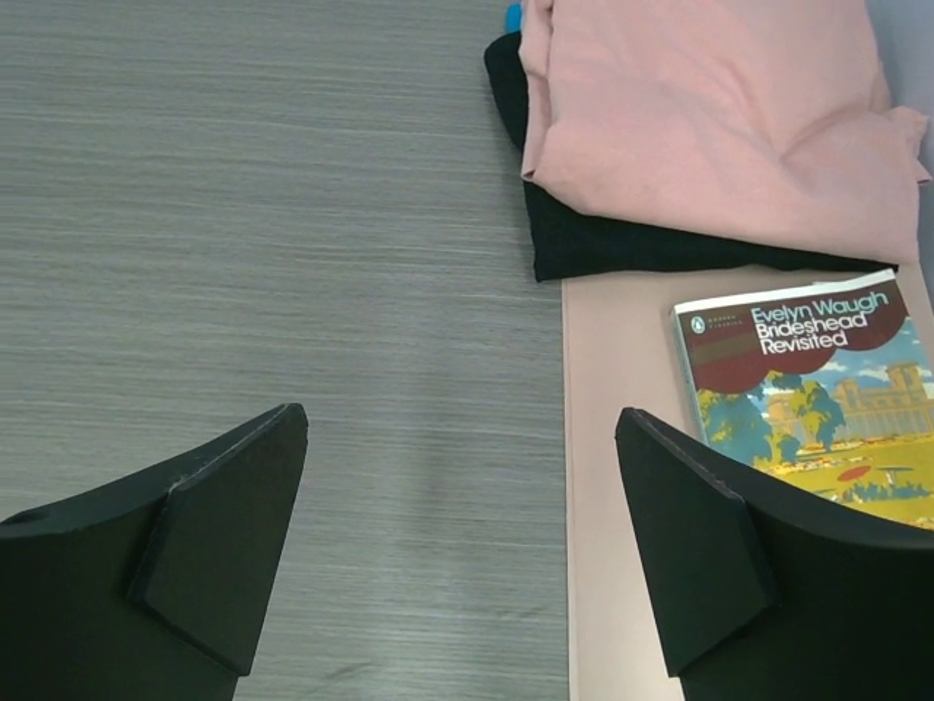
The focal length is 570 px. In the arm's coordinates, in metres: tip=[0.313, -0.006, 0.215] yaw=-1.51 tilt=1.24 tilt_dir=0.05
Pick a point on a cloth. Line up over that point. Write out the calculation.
Cloth: pixel (721, 117)
Going straight down, the gripper lands at: (457, 502)
Gap right in the picture ≈ 0.166 m
Gap up in the picture ≈ 0.231 m
Picture right, in the arm's axes = (cos(yaw), sin(yaw)) = (cos(-1.51), sin(-1.51)) = (0.061, -0.998)
Picture up, in the arm's axes = (-sin(yaw), cos(yaw)) = (0.998, 0.061)
Move = gap right × picture right + gap up × picture up = 0.166 × (0.061, -0.998) + 0.231 × (0.998, 0.061) = (0.241, -0.152) m
New position = tip + move = (0.313, -0.006) + (0.241, -0.152) = (0.554, -0.158) m
Length of the move = √(0.241² + (-0.152)²) = 0.285 m
Lined up to begin with (within 0.02 m)? 0.285 ≥ 0.02, so no
